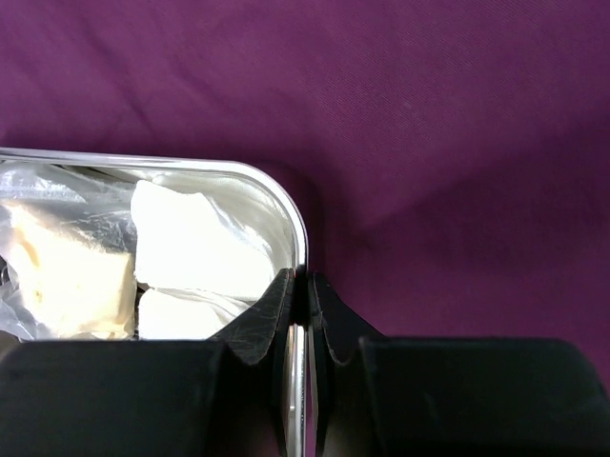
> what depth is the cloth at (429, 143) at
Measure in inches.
6in
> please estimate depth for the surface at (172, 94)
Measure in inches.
7in
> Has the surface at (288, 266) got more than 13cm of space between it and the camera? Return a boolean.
true
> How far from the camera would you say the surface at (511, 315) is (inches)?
6in
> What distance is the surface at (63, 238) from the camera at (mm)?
202mm
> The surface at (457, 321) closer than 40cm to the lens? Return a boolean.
true
